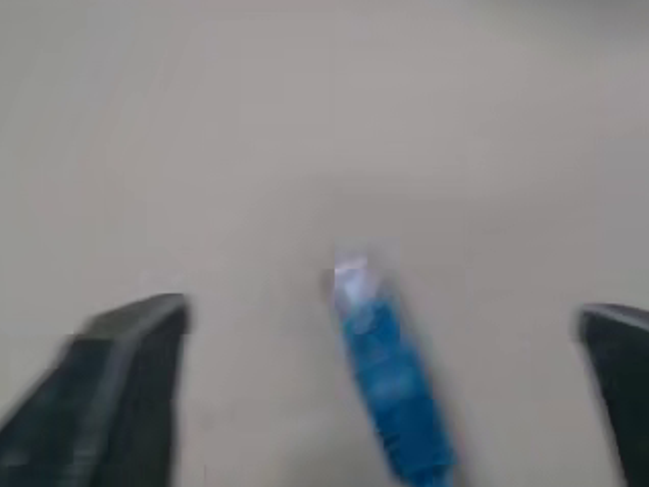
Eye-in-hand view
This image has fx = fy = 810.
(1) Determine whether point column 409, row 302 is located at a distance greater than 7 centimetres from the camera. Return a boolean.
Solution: true
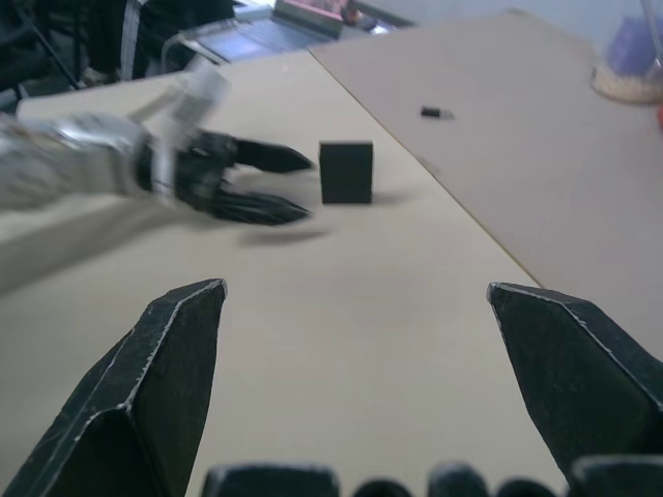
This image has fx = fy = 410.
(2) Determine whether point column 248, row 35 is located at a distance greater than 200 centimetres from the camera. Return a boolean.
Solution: false
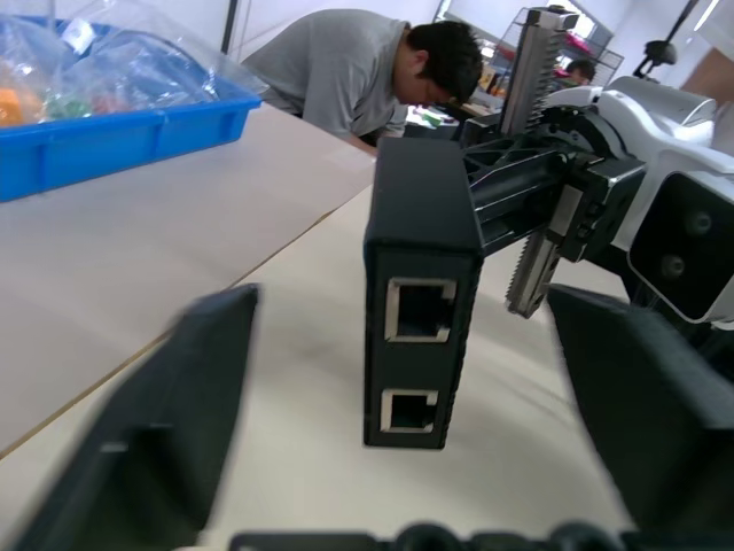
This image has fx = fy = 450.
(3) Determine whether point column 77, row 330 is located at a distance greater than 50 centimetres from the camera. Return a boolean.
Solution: false
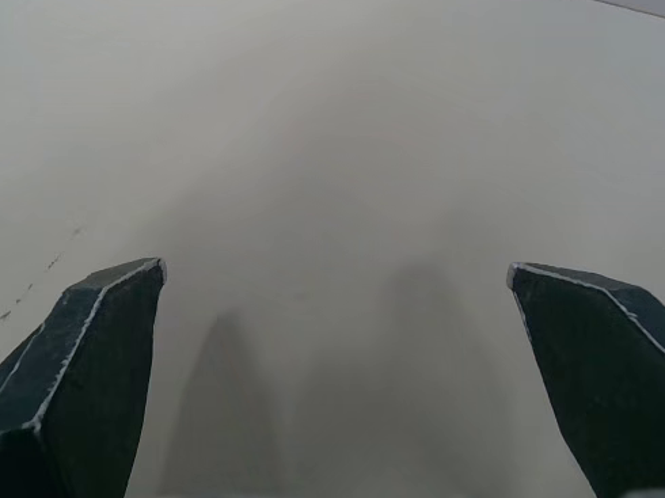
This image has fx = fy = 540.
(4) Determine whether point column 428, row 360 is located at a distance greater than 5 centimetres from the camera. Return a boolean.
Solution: true
